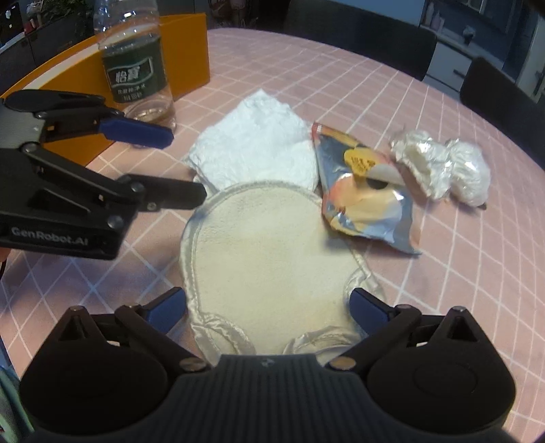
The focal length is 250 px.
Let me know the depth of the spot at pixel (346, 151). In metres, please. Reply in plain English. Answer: About 0.216 m.
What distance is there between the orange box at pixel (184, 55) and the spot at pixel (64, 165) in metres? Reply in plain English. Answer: They're about 0.272 m apart.
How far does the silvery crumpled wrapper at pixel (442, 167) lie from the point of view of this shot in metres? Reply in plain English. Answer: About 0.205 m.
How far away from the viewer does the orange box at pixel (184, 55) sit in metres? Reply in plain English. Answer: Around 0.265 m.
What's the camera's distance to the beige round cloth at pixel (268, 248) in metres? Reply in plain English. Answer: It's about 0.181 m away.
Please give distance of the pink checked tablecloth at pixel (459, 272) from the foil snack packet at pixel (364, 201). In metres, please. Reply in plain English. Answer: Estimated: 0.118 m.
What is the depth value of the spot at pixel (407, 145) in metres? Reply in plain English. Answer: About 0.222 m from the camera.
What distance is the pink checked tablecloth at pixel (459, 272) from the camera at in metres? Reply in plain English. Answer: 0.183 m or so.
